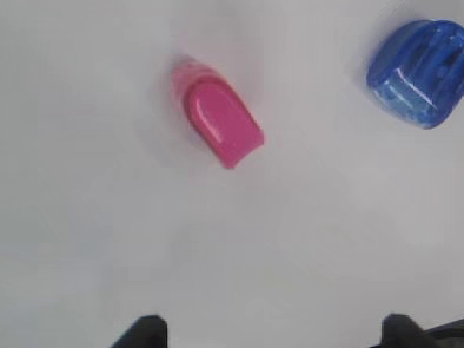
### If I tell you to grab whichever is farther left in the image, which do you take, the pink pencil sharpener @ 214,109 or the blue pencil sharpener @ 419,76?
the pink pencil sharpener

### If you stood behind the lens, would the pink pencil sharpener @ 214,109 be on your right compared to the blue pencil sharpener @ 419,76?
no

